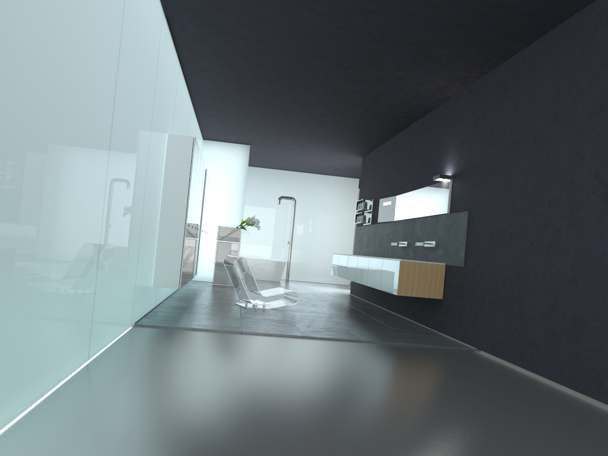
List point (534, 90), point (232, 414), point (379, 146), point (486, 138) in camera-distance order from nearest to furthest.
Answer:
point (232, 414) → point (534, 90) → point (486, 138) → point (379, 146)

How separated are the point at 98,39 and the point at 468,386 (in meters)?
4.22

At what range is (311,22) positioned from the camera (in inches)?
247

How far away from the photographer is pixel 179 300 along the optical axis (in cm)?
930

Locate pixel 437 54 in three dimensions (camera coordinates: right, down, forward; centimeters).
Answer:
(174, -241, 688)

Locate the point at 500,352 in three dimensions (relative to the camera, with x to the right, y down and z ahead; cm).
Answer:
(236, 136, 632)

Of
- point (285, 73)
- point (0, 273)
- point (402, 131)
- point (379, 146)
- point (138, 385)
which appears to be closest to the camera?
point (0, 273)

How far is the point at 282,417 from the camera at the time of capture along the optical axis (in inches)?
135

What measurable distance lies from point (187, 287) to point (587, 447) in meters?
9.56

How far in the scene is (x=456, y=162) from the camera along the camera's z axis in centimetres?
814

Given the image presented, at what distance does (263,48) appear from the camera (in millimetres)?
7222

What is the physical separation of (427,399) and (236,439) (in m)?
1.87

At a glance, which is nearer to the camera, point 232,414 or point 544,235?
point 232,414

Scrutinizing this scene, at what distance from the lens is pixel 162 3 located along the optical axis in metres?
6.14

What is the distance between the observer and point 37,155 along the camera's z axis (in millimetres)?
2879

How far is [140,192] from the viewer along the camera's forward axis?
5.97 meters

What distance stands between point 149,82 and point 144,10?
840mm

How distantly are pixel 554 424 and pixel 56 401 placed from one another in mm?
3453

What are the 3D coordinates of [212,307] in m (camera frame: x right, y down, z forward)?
(-1.50, 1.12, 8.64)

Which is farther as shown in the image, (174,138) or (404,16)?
(174,138)

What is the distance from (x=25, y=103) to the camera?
2.66 m

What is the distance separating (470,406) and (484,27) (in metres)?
4.20

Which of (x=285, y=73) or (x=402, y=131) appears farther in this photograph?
(x=402, y=131)
